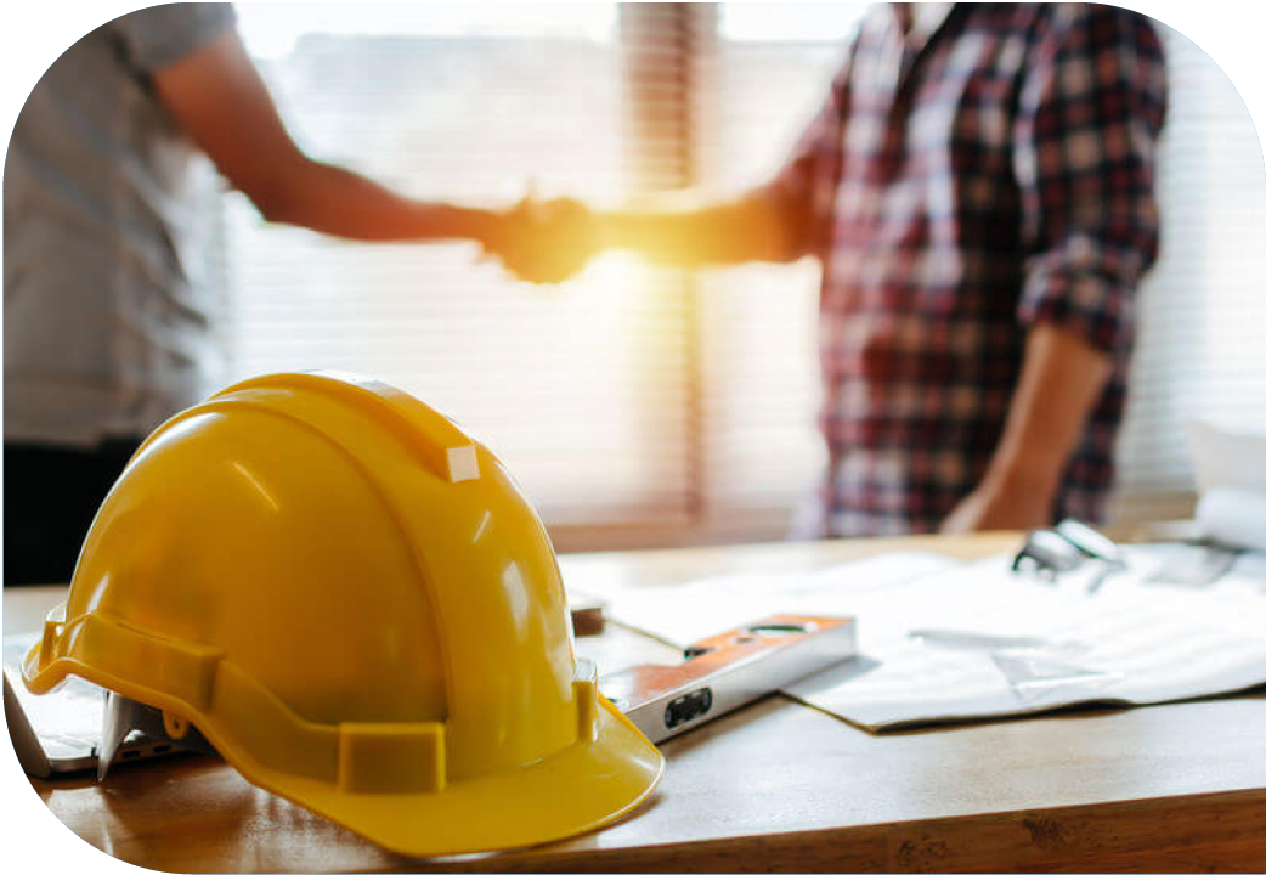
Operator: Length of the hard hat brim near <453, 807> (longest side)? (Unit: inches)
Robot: 10.1
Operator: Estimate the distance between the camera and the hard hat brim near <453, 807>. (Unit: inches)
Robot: 27.0
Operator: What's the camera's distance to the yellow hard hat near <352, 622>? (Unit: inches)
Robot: 27.1
